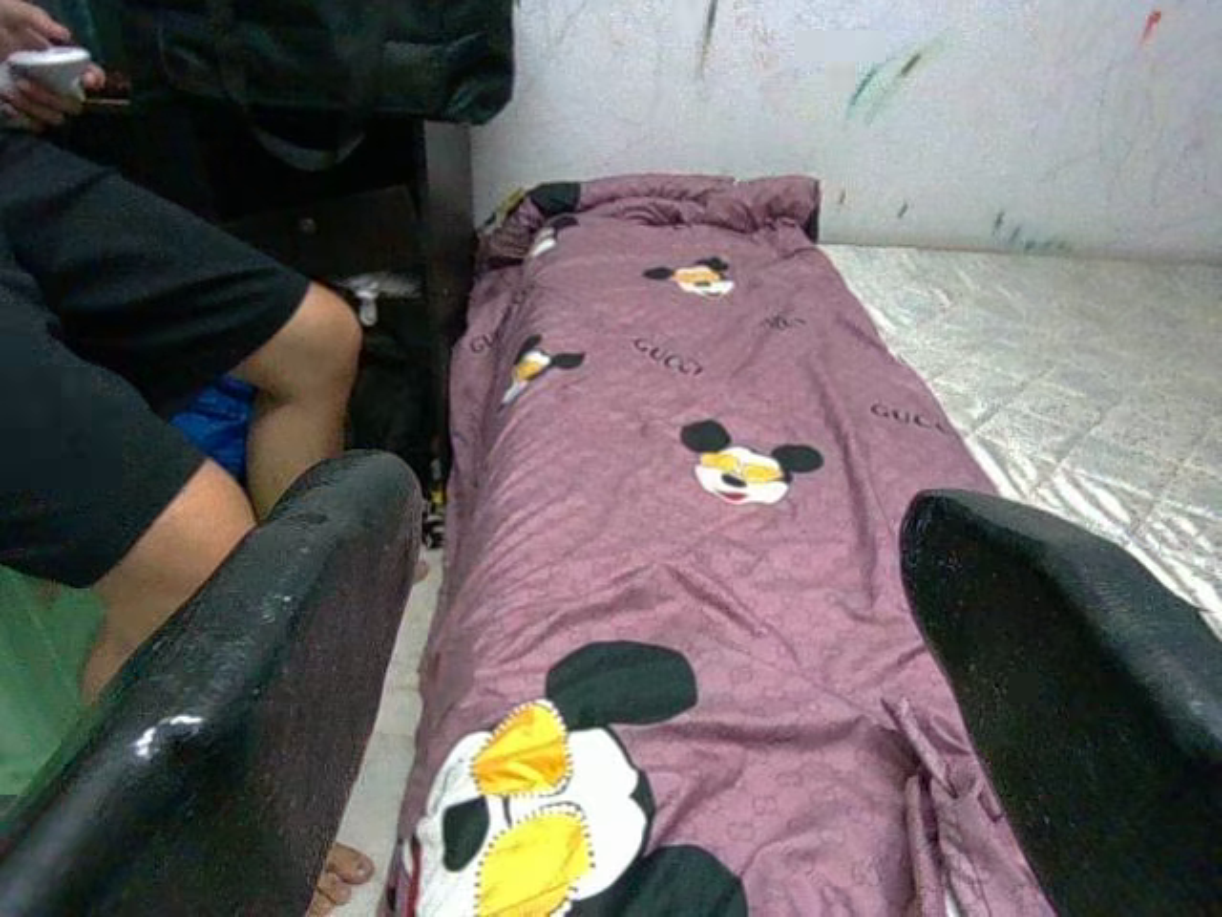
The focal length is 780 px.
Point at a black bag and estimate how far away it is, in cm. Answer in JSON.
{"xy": [291, 62], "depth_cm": 88.1}
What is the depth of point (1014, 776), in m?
0.08
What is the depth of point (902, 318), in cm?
113.7
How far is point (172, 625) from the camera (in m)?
0.06
